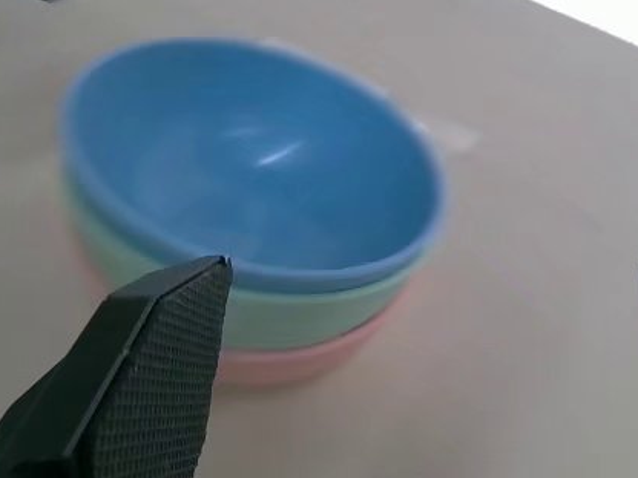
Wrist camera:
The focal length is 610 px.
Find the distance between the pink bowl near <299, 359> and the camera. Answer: ~23.5 centimetres
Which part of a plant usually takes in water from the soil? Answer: The roots usually take in water from the soil.
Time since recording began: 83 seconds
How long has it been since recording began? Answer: It has been 83 seconds since recording began.
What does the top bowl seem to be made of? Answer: It seems to be made of smooth plastic.
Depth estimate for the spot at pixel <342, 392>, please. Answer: ~24.7 centimetres
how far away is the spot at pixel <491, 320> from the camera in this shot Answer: ~28.9 centimetres
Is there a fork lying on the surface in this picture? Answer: No, there is no fork in view.
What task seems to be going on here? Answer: Stacking or unstacking bowls
